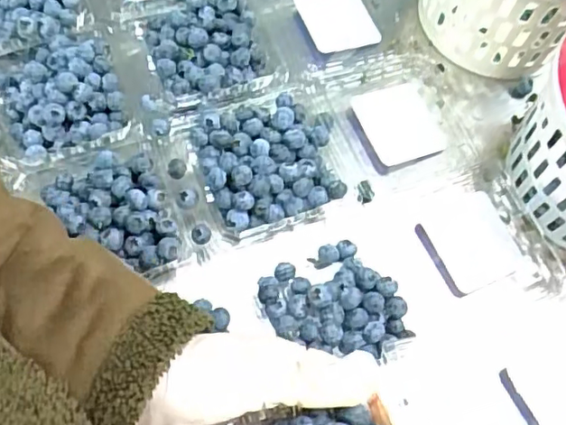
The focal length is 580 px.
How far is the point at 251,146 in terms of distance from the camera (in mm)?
448

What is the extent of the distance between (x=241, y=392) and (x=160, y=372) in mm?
37

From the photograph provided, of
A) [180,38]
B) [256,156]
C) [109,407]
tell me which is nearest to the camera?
[109,407]

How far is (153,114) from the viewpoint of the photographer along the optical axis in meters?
0.47

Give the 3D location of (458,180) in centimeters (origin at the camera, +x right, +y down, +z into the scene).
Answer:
(14.7, -2.6, 49.1)

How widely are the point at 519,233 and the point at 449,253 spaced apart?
63 mm

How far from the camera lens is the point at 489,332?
17.59 inches

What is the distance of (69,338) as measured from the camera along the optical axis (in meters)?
0.26

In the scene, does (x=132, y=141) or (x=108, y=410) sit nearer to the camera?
(x=108, y=410)

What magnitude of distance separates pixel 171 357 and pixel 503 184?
1.117 feet

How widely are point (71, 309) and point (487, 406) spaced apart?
0.30m

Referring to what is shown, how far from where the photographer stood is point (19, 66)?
48.9 centimetres

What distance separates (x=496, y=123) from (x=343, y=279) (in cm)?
21.7

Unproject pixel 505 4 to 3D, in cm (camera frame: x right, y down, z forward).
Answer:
(17.4, -16.2, 45.7)

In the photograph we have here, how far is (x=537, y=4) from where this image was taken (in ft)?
1.45

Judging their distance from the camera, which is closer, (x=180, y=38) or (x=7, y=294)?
(x=7, y=294)

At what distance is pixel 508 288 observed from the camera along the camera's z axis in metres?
0.46

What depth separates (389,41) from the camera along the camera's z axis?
0.54 m

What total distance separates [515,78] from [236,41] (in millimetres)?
255

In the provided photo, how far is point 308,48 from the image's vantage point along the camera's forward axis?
545mm

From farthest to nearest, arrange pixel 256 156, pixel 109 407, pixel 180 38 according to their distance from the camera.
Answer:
1. pixel 180 38
2. pixel 256 156
3. pixel 109 407

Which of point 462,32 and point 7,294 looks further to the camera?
point 462,32

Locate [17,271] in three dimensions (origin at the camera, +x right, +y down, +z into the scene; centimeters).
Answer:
(-12.5, 2.8, 27.3)
